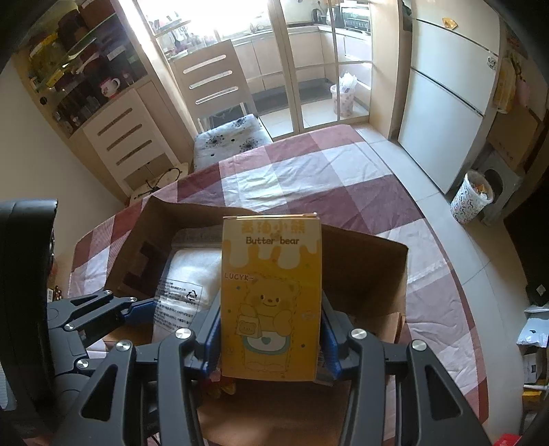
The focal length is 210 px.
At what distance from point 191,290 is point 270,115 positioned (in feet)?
6.238

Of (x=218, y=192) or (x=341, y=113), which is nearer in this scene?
(x=218, y=192)

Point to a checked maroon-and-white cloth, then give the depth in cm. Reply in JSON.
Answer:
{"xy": [309, 182], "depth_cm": 36.3}

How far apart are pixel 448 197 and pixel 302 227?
5.097ft

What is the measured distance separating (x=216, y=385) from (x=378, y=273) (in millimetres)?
164

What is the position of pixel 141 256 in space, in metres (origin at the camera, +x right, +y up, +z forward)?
(-0.130, -0.020, 0.185)

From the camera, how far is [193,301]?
133 millimetres

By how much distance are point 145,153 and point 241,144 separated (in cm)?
51.5

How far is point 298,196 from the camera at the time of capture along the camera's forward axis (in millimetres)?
354

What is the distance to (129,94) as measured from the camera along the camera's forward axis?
65.5 centimetres

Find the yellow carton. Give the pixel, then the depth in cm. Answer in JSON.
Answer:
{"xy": [270, 295], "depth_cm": 9.1}

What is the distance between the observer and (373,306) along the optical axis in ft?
0.522

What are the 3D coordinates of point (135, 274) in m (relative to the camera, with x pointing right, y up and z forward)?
(-0.136, -0.038, 0.179)

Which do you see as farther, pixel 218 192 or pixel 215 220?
pixel 218 192

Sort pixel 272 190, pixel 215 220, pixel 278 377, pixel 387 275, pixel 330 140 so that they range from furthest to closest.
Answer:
1. pixel 330 140
2. pixel 272 190
3. pixel 215 220
4. pixel 387 275
5. pixel 278 377

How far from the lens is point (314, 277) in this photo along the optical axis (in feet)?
0.296

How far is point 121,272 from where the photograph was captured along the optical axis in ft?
0.545

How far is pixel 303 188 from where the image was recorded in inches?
14.13

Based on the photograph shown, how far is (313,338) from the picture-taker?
0.086 m
